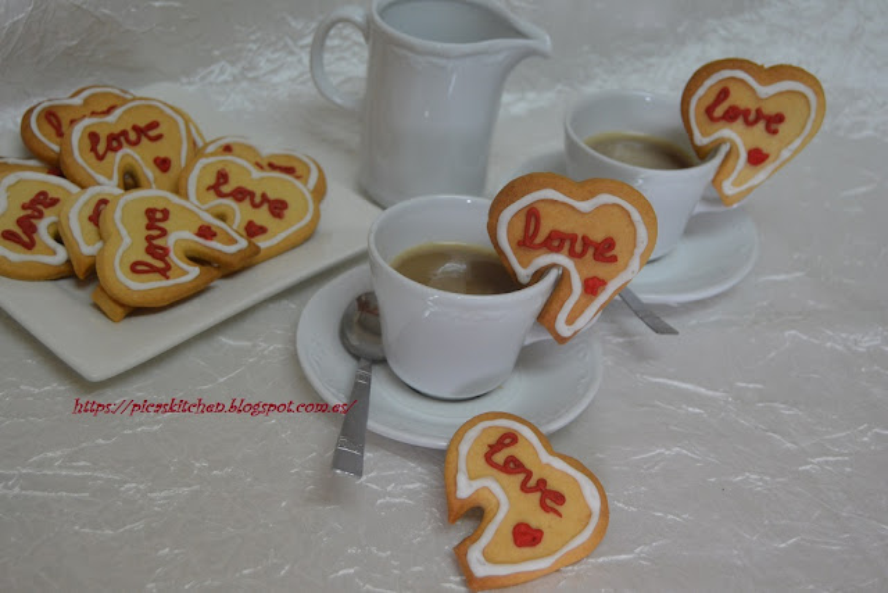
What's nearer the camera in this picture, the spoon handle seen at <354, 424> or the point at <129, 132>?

The spoon handle seen at <354, 424> is closer to the camera.

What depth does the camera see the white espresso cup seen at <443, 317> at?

That's 53.5cm.

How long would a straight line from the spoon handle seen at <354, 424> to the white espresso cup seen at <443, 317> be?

Somewhere around 5.8cm.

